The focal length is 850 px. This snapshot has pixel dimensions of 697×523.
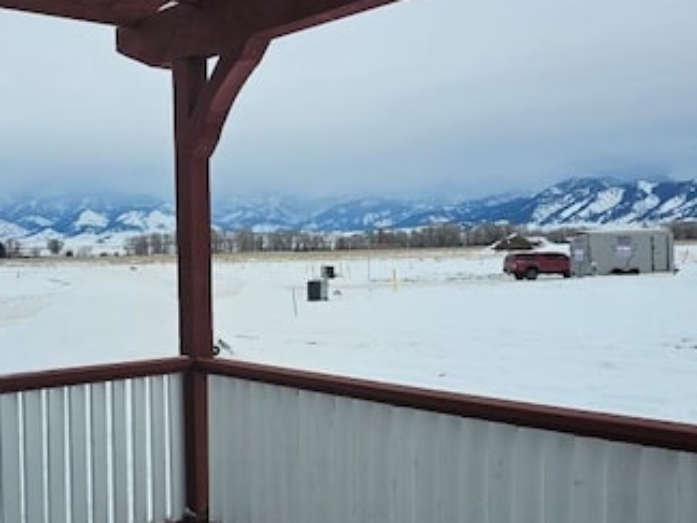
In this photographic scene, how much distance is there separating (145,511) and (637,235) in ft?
88.9

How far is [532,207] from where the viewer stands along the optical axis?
144ft

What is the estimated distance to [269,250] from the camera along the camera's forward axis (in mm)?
38370

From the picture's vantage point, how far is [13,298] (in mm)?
21439

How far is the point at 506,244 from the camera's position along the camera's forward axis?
36848 millimetres

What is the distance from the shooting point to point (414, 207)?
53.2m

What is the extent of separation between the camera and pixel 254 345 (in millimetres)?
12017

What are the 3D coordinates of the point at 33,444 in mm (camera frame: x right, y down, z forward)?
(-1257, 729, 3252)

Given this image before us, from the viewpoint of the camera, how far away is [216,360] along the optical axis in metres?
3.79

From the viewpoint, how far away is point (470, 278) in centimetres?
2738

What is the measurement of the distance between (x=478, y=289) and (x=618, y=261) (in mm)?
8212

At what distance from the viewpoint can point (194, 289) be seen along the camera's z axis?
3961mm

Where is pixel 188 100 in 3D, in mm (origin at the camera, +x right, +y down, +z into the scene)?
(-725, -721, 3845)

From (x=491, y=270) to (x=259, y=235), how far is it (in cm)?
975

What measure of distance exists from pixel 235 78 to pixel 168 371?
4.28 feet

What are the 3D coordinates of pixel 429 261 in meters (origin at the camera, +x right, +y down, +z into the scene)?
(3.60, 0.06, 39.39)

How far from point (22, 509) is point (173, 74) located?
201 centimetres
